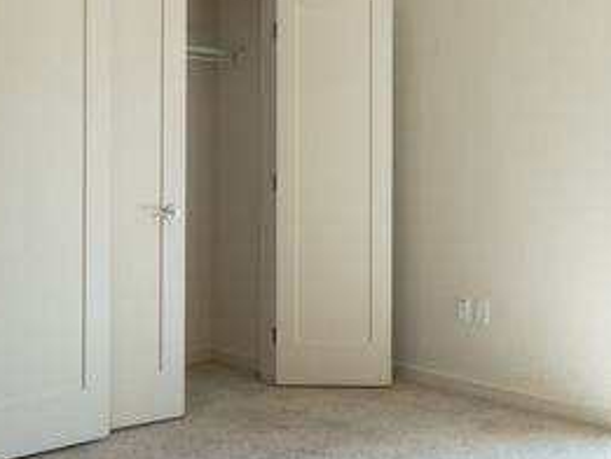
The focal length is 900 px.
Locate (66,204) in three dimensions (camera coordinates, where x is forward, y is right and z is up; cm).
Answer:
(418, -101, 11)

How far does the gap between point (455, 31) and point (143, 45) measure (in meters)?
1.59

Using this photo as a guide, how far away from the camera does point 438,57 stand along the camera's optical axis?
4900 mm

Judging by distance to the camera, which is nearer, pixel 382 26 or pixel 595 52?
pixel 595 52

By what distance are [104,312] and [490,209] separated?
1.95 metres

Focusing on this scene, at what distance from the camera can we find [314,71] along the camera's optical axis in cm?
497

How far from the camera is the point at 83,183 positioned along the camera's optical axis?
13.8 feet

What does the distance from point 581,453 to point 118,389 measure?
218 centimetres

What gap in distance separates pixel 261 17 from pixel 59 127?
1708 mm

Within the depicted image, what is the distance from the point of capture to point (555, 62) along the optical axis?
4.28m

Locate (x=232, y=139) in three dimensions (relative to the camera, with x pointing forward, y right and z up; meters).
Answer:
(5.78, -0.43, 0.56)

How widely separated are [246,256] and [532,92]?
2177 millimetres

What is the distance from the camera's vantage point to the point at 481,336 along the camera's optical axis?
4.72 m

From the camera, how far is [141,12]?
444cm

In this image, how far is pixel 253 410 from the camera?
15.3ft

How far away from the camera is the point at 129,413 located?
4489mm

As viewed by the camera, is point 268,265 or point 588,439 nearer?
point 588,439

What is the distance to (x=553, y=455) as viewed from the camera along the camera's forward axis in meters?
3.75

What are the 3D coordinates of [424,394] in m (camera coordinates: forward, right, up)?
(4.84, 0.65, -0.90)

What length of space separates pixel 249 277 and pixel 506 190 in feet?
6.11

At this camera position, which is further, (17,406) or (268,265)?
(268,265)
